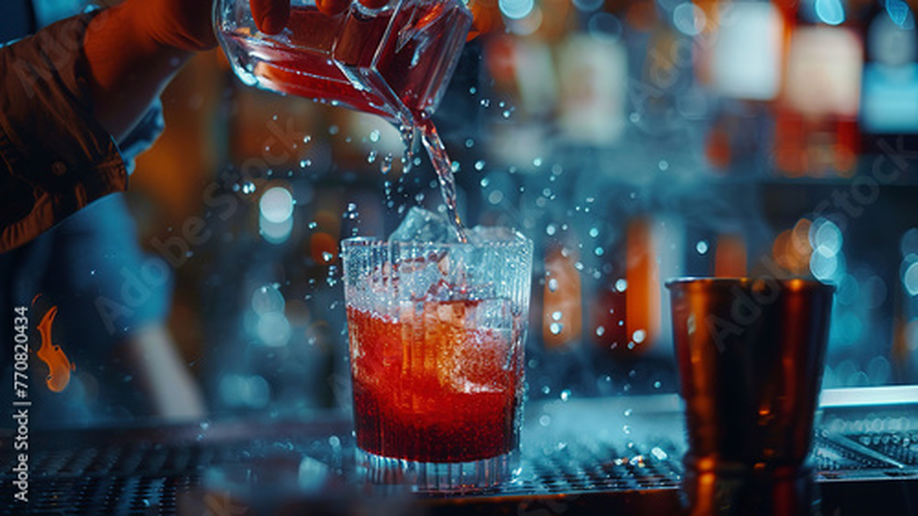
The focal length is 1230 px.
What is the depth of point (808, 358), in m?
0.494
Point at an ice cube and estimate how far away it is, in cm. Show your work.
Pixel: (425, 228)
Edges: (395, 230), (454, 230)
Apparent span = 454 − 395 = 59 px
Real span ≈ 3.1 cm
Depth = focal length × real span / apparent span = 1230 × 3.1 / 59 = 64.6 cm
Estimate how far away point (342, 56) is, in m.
0.545
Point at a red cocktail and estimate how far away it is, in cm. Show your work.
Pixel: (437, 358)
Edges: (432, 243), (443, 489)
Apparent span = √((443 − 432)² + (489 − 243)²) = 246 px
Real span ≈ 10.5 cm
Depth = focal length × real span / apparent span = 1230 × 10.5 / 246 = 52.5 cm
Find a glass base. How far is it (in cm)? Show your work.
Pixel: (437, 472)
Edges: (357, 469), (518, 472)
Apparent span = √((518 − 357)² + (472 − 469)²) = 161 px
Real span ≈ 6.6 cm
Depth = focal length × real span / apparent span = 1230 × 6.6 / 161 = 50.4 cm
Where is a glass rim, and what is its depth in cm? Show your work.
Pixel: (419, 245)
Edges: (342, 245), (531, 243)
Apparent span = √((531 − 342)² + (245 − 243)²) = 189 px
Real span ≈ 8.5 cm
Depth = focal length × real span / apparent span = 1230 × 8.5 / 189 = 55.3 cm
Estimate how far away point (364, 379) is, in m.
0.539
